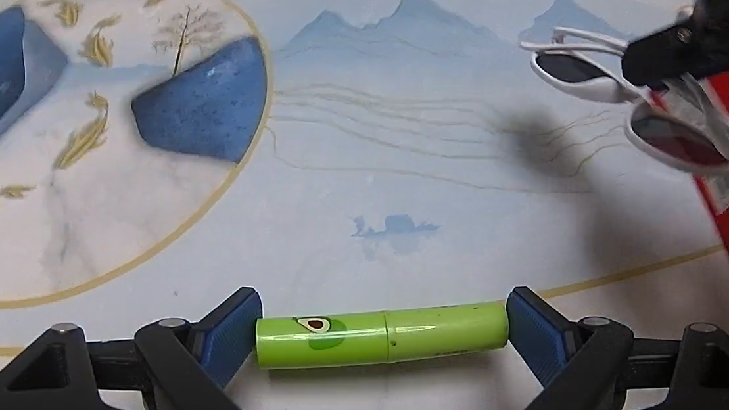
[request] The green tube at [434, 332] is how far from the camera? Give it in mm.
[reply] That's 140 mm.
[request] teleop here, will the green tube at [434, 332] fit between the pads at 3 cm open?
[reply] yep
